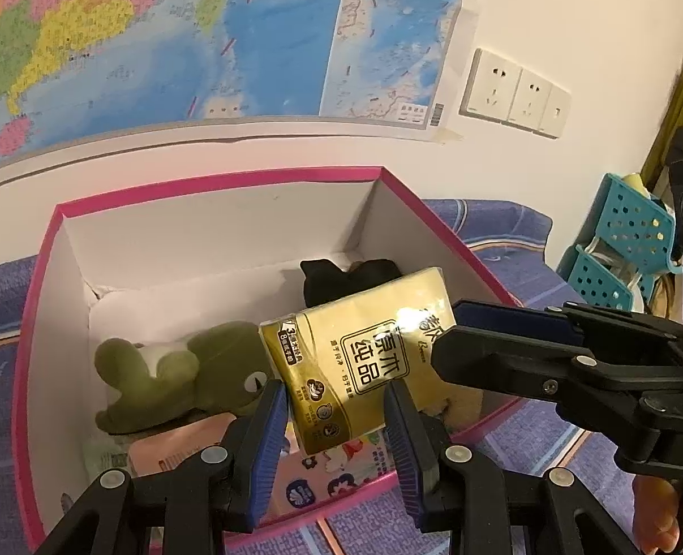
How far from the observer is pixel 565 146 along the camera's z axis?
489mm

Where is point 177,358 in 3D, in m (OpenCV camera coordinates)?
(-0.092, 0.045, 0.177)

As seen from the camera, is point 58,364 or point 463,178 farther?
point 463,178

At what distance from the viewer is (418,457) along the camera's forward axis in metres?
0.075

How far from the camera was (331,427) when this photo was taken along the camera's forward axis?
117 mm

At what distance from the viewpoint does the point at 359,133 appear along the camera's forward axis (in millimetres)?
329

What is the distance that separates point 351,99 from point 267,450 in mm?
306

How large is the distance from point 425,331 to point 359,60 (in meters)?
0.264

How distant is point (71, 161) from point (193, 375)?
0.674 feet

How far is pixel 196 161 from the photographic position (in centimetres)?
27.2

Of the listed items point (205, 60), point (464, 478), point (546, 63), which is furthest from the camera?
point (546, 63)

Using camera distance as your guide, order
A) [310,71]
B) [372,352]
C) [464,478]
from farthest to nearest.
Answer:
1. [310,71]
2. [372,352]
3. [464,478]

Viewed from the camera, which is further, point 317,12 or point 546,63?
point 546,63

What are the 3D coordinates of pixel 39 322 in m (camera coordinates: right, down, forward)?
(-0.174, 0.022, 0.143)

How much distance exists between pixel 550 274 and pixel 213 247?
0.466 m

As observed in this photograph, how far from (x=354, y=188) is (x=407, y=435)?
26.8 centimetres

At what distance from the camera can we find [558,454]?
236 millimetres

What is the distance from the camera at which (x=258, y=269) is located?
33.5 centimetres

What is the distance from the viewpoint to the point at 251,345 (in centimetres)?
20.8

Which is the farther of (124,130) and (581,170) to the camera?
(581,170)

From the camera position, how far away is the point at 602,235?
69.4cm

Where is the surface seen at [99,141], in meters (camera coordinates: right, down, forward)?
(-0.192, -0.112, 0.213)

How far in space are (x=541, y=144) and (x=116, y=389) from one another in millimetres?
605
